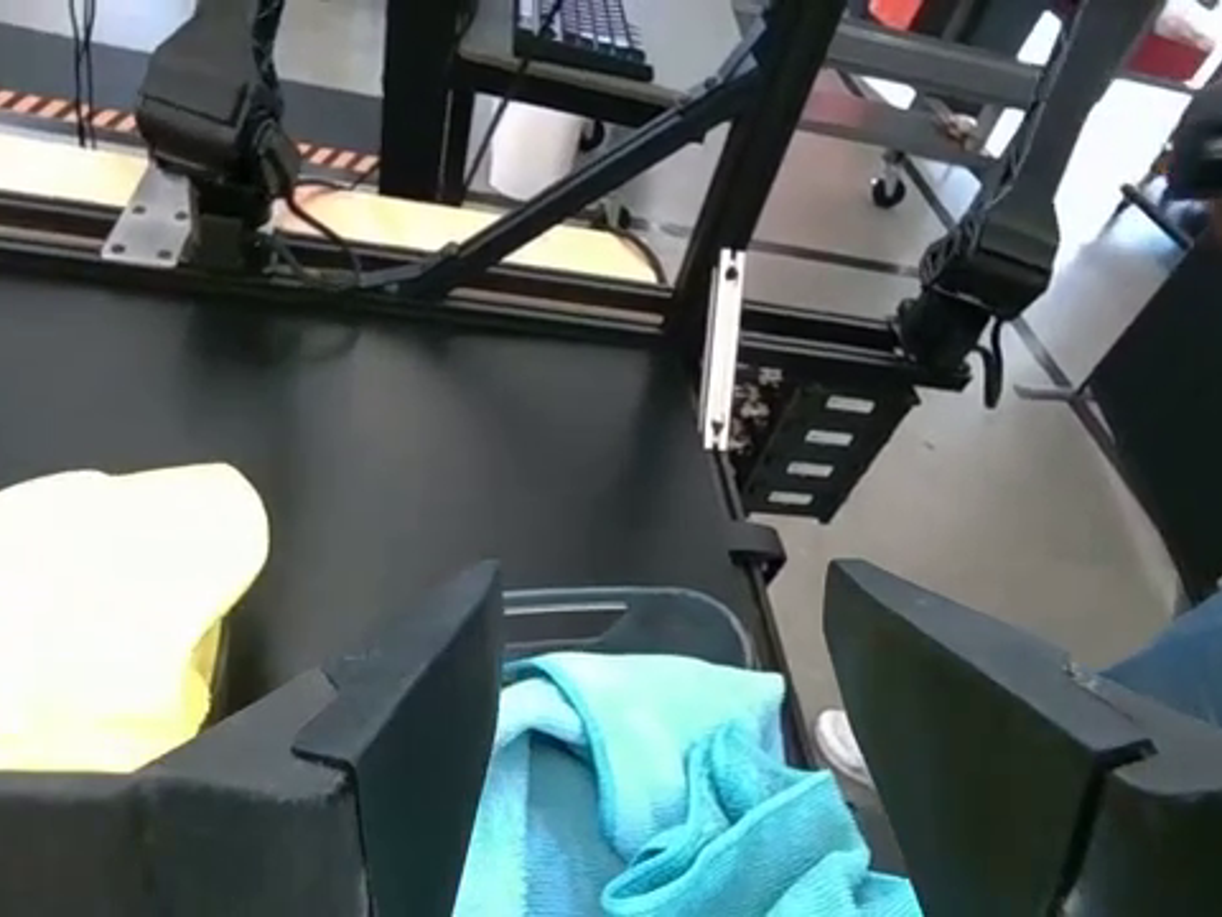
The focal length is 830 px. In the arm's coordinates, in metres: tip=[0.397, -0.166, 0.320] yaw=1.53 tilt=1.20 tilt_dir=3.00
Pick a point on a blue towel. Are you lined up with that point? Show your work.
Blue towel: pixel (647, 816)
Where the gripper would land if it went straight down: below the image
Offset right in the image: about 0.059 m
Offset up in the image: about 0.063 m
Image right, in the arm's axes = (cos(yaw), sin(yaw)) = (cos(1.53), sin(1.53)) = (0.041, 0.999)
Image up, in the arm's axes = (-sin(yaw), cos(yaw)) = (-0.999, 0.041)
Move = offset right * image right + offset up * image up = 0.059 * (0.041, 0.999) + 0.063 * (-0.999, 0.041) = (-0.061, 0.062) m
Target = tip + move = (0.397, -0.166) + (-0.061, 0.062) = (0.336, -0.104) m
Distance to move = sqrt((-0.061)^2 + 0.062^2) = 0.087 m
Lined up (within 0.02 m)? 0.087 >= 0.02, so no
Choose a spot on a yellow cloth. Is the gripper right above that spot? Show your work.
Yellow cloth: pixel (14, 658)
Where the gripper would land if it went straight down: below the image
Offset right in the image: about -0.151 m
Offset up in the image: about 0.078 m
Image right, in the arm's axes = (cos(yaw), sin(yaw)) = (cos(1.53), sin(1.53)) = (0.041, 0.999)
Image up, in the arm's axes = (-sin(yaw), cos(yaw)) = (-0.999, 0.041)
Move = offset right * image right + offset up * image up = -0.151 * (0.041, 0.999) + 0.078 * (-0.999, 0.041) = (-0.084, -0.148) m
Target = tip + move = (0.397, -0.166) + (-0.084, -0.148) = (0.313, -0.314) m
Distance to move = sqrt((-0.084)^2 + (-0.148)^2) = 0.170 m
Lined up (within 0.02 m)? 0.170 >= 0.02, so no
